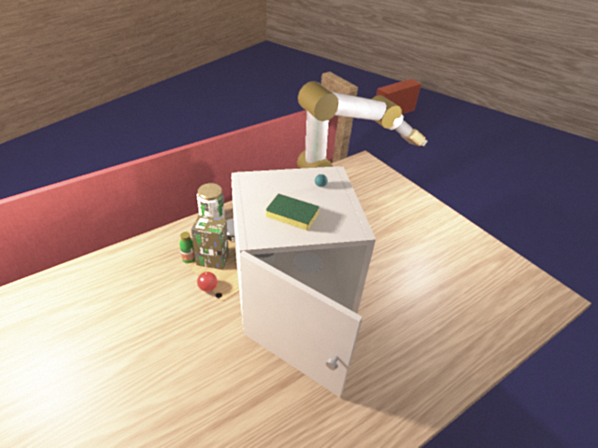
the bottle at (186, 247) z-depth - 1.28 meters
less depth (the jar at (211, 201) vs the sponge at (292, 211)) - the sponge
the box at (210, 242) z-depth - 1.24 meters
camera range to the spot at pixel (249, 169) - 1.84 meters
depth of the spot at pixel (289, 257) - 1.35 meters
range to the spot at pixel (218, 194) - 1.38 meters
